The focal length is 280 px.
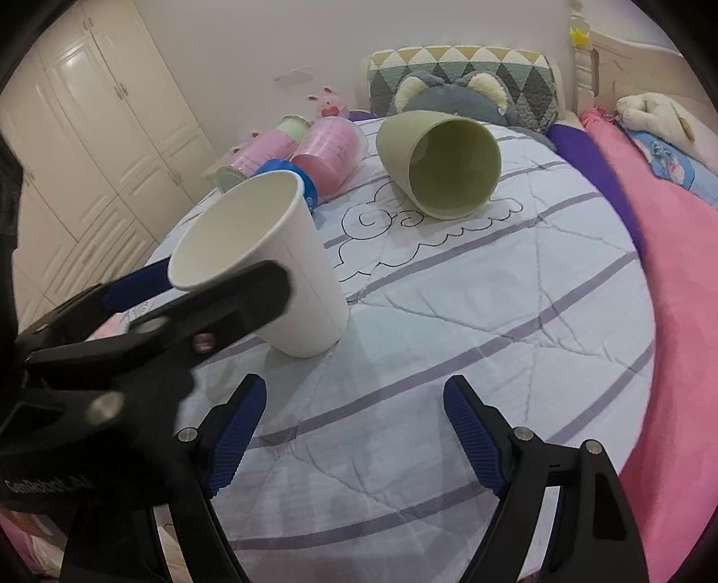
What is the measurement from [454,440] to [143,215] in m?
2.001

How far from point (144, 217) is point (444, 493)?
201.1cm

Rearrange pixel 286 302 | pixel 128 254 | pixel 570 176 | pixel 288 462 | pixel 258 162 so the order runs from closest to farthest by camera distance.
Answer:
pixel 286 302 < pixel 288 462 < pixel 570 176 < pixel 258 162 < pixel 128 254

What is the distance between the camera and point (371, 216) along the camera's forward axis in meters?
0.215

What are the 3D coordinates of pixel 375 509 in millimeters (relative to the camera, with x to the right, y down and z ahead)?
(10, 90, 98)

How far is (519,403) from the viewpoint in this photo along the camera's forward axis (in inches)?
4.20

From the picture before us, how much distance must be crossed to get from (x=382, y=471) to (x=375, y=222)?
0.564 feet

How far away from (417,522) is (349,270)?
156 millimetres

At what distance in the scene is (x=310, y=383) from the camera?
0.146m

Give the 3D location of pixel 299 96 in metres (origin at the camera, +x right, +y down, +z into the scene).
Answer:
(-0.277, -1.084, 1.103)

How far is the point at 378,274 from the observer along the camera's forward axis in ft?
0.580

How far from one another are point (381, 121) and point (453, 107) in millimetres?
460

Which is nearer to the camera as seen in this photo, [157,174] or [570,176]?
[570,176]

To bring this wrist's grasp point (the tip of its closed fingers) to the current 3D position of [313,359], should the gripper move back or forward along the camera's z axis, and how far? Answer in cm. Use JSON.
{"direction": "forward", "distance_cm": 2.5}

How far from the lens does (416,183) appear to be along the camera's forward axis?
216 millimetres

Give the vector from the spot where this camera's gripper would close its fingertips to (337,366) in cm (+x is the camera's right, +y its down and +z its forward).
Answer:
(-1.0, -0.4, 1.8)

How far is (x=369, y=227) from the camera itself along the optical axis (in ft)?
0.680

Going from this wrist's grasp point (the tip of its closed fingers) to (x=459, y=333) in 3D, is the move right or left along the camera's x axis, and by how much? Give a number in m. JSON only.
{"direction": "right", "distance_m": 0.054}

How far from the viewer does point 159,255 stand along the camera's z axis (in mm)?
309

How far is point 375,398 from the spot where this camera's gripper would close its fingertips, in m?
0.013

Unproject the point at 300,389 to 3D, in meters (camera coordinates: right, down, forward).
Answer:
(-0.029, 0.045, 0.145)

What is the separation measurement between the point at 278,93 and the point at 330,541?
166.3cm

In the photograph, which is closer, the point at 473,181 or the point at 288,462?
the point at 288,462

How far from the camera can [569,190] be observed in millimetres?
173

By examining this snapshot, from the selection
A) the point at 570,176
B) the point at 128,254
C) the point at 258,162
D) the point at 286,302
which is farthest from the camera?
the point at 128,254

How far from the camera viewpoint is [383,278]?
6.84 inches

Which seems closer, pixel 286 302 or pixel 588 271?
pixel 286 302
